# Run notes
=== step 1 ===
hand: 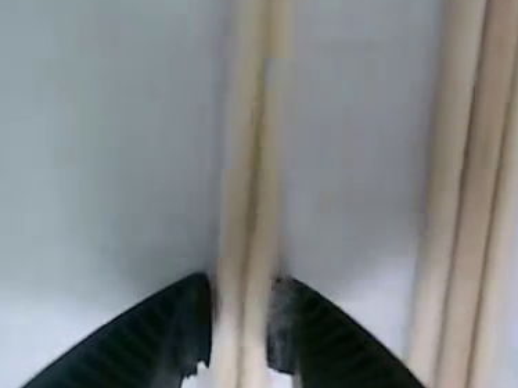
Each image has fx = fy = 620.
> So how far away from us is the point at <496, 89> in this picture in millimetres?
137 millimetres
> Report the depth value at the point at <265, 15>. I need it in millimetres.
129 millimetres
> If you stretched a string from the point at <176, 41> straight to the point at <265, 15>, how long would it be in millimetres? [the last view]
19 millimetres
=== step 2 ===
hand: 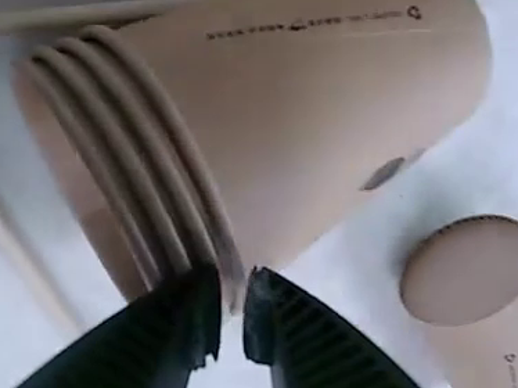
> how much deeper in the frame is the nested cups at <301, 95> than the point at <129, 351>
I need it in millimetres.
46 millimetres
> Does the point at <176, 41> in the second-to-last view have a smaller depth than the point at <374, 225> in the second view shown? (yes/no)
yes
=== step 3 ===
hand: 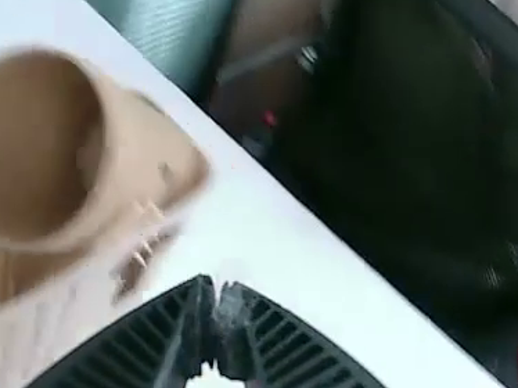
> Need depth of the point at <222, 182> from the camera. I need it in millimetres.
513 millimetres
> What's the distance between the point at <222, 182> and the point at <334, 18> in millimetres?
292 millimetres
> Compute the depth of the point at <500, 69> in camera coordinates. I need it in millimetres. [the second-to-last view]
241 millimetres
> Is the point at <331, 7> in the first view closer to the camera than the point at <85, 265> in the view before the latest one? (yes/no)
yes
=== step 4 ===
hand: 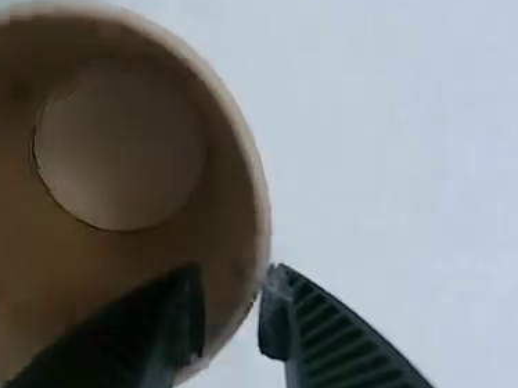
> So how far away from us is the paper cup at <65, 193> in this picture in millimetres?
198 millimetres
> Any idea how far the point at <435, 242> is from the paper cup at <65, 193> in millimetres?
129 millimetres
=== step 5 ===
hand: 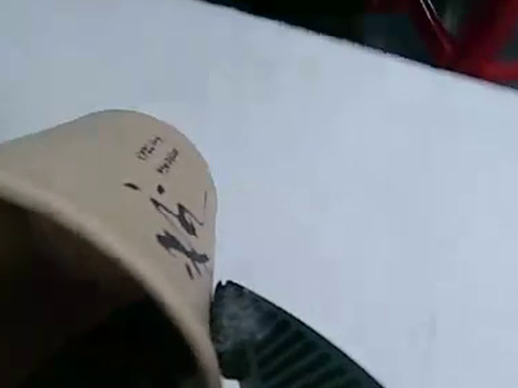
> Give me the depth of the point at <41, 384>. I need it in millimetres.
99 millimetres
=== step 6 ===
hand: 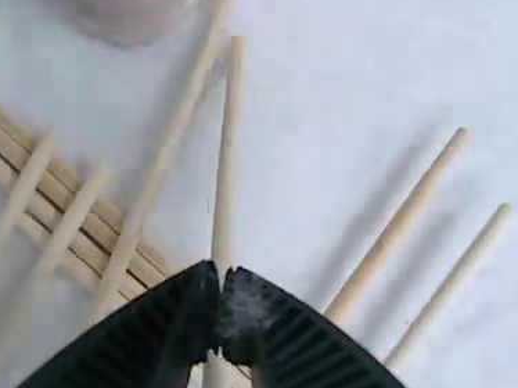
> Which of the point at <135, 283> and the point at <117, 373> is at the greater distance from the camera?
the point at <135, 283>
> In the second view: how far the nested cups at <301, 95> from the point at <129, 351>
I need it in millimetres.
78 millimetres
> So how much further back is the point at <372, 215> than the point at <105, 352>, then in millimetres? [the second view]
137 millimetres
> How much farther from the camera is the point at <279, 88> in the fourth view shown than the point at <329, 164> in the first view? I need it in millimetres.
70 millimetres
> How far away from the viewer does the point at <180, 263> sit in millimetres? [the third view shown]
453 millimetres
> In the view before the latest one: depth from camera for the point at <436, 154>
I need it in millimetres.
424 millimetres
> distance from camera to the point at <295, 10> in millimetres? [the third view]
1324 millimetres
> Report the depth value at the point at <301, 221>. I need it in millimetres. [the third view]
518 millimetres
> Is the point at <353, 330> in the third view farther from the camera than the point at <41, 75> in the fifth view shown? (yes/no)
yes
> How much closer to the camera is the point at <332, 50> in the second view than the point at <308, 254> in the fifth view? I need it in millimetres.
225 millimetres
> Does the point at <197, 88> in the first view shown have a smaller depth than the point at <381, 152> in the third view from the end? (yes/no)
yes
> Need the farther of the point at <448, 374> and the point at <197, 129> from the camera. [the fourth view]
the point at <448, 374>
